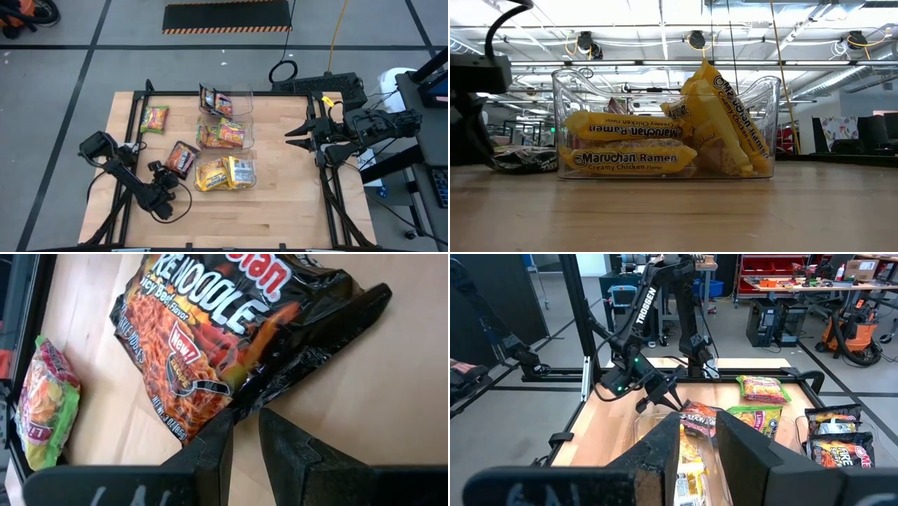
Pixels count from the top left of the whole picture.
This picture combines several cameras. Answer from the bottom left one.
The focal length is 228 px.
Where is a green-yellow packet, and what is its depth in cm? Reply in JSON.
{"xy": [45, 405], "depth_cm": 22.9}
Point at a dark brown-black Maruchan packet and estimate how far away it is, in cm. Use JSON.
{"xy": [203, 345], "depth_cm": 10.7}
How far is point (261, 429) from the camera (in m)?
0.100
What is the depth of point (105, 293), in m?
0.245
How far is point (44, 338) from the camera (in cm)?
30.5
